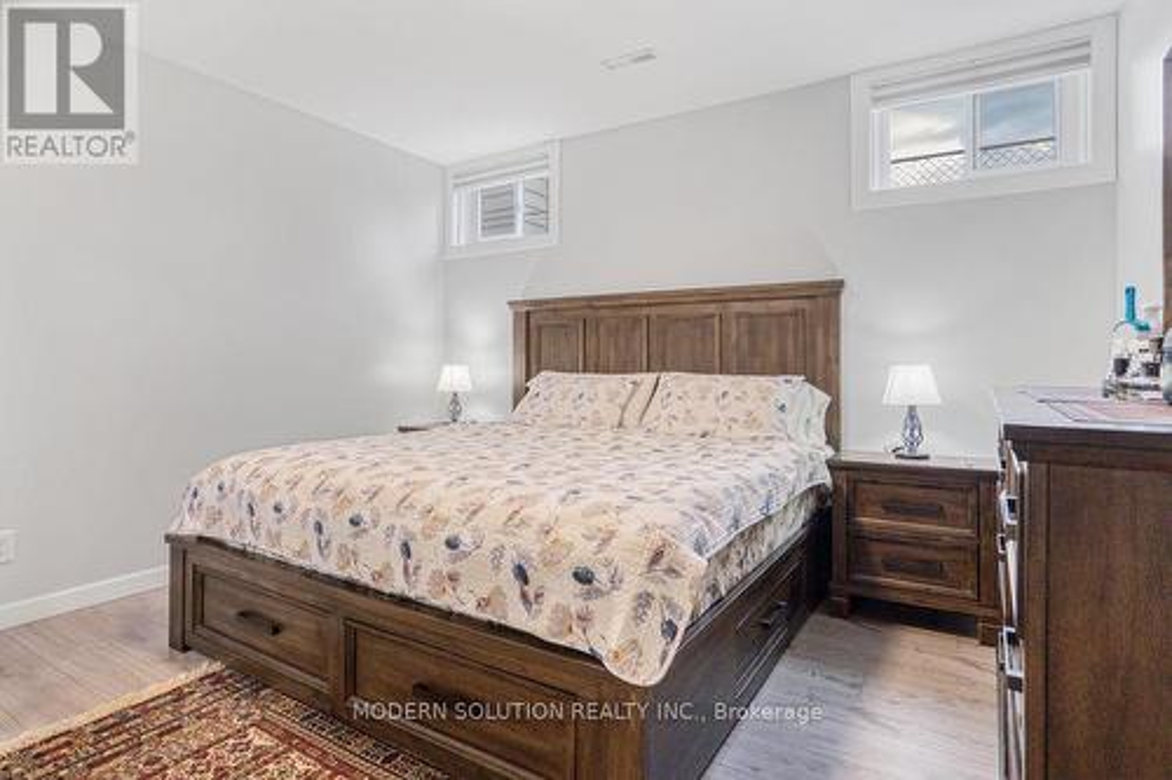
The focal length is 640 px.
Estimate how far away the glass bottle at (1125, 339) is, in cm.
194.7
